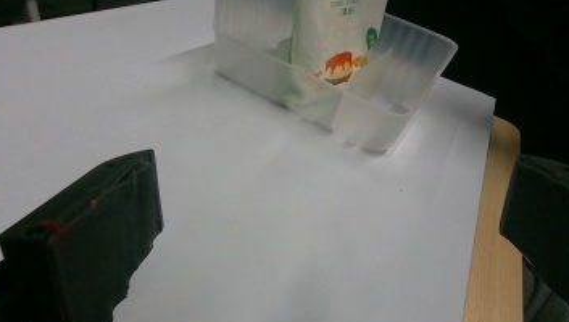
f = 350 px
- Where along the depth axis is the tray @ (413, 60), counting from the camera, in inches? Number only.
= 15.1
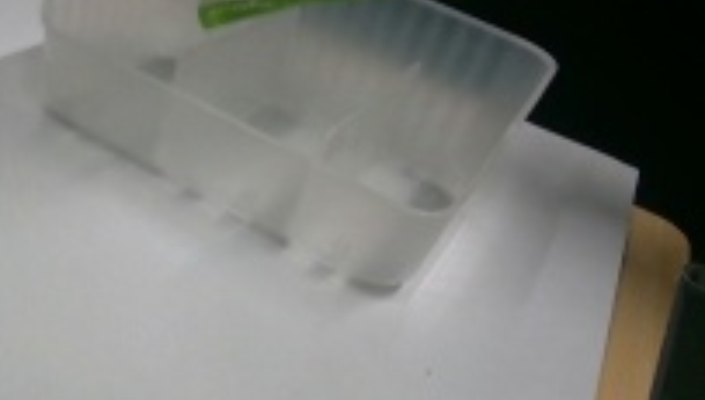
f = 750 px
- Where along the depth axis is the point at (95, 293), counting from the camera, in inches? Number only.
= 11.1
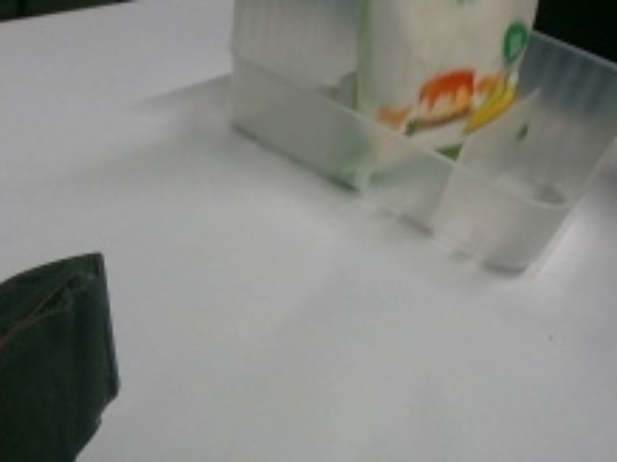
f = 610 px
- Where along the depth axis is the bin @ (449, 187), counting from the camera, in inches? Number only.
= 12.4
